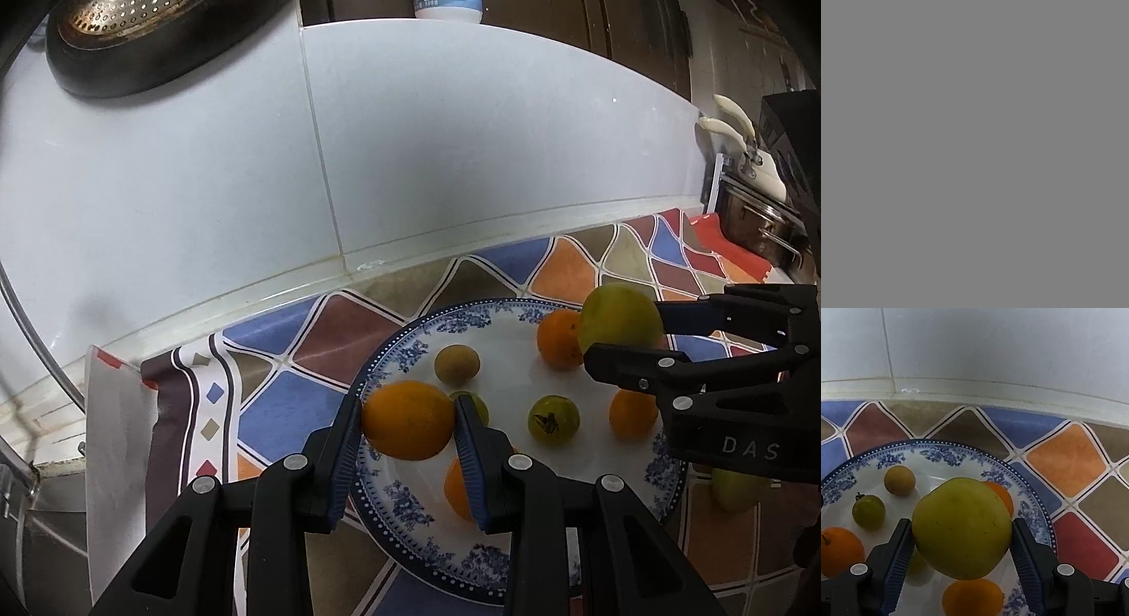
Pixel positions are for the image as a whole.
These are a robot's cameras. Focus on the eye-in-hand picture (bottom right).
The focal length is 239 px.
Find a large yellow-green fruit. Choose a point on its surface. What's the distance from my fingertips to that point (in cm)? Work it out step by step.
Where the fingertips would meet: at (963, 524), depth ≈ 12.9 cm
Large yellow-green fruit: at (963, 528), depth ≈ 9.2 cm
Ahead = object depth - fingertip depth = 9.2 - 12.9 = -3.7 cm
Right of the fingertips ≈ 0.0 cm
Down from the fingertips ≈ -0.9 cm
Total distance = sqrt(ahead^2 + right^2 + down^2) = sqrt((-3.7)^2 + 0.0^2 + (-0.9)^2) = 3.8 cm
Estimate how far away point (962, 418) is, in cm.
23.9
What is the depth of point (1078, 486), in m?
0.215
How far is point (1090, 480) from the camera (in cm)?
22.1
